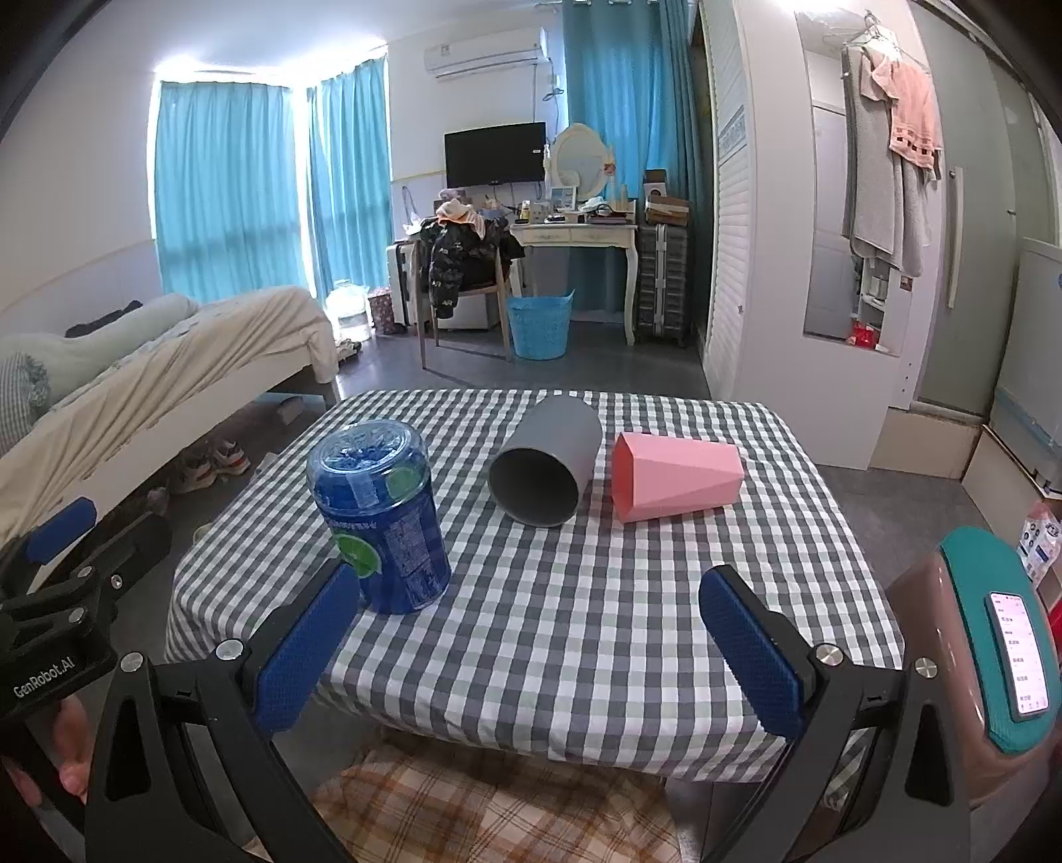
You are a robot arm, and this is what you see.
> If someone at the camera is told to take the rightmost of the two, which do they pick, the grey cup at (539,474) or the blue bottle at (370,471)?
the grey cup
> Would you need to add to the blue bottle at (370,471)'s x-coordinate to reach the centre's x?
yes
